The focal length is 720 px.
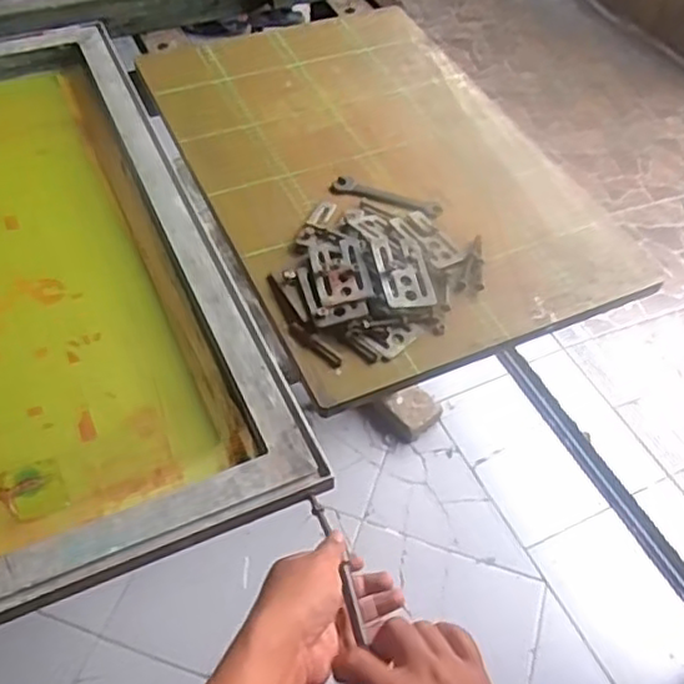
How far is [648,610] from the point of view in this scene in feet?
4.84

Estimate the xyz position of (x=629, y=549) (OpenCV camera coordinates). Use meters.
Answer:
(0.618, 0.447, 1.557)

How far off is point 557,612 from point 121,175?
3.686 feet

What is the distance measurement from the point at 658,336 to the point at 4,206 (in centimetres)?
170.4

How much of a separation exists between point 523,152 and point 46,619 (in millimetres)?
1159

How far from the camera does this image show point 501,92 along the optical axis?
2.54m

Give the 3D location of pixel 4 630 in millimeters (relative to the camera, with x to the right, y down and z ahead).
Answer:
(-620, 531, 1330)

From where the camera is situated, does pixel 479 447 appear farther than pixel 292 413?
Yes

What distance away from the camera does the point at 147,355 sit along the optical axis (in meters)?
0.66

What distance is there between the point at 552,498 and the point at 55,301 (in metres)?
1.26

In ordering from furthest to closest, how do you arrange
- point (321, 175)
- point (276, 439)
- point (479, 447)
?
point (479, 447)
point (321, 175)
point (276, 439)

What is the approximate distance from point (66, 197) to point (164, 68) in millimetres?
253

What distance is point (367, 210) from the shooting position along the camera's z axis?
2.582 feet

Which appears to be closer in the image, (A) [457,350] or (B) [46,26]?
(A) [457,350]

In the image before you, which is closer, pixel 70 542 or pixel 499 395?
pixel 70 542

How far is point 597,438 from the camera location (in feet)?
5.59

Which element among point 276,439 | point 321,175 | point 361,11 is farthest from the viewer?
point 361,11

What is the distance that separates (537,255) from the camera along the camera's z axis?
77.4 centimetres

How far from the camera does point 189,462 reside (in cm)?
58.9

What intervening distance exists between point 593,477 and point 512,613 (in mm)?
416

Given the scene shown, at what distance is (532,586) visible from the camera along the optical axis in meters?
1.41

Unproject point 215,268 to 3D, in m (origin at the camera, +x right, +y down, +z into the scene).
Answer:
(-0.121, -0.070, 0.690)

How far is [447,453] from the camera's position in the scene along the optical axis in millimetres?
1660
